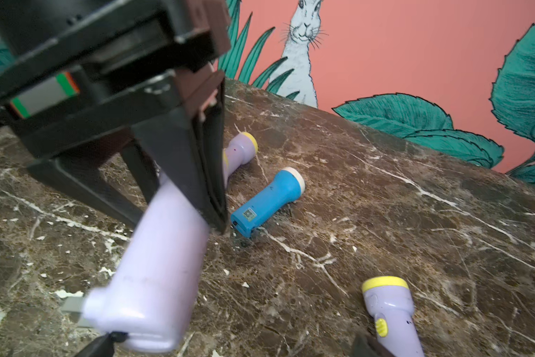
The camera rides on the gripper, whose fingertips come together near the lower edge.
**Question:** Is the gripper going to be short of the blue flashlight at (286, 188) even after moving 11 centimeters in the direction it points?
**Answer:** yep

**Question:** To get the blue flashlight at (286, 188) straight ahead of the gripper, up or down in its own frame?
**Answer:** down

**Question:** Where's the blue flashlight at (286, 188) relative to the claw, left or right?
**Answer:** right

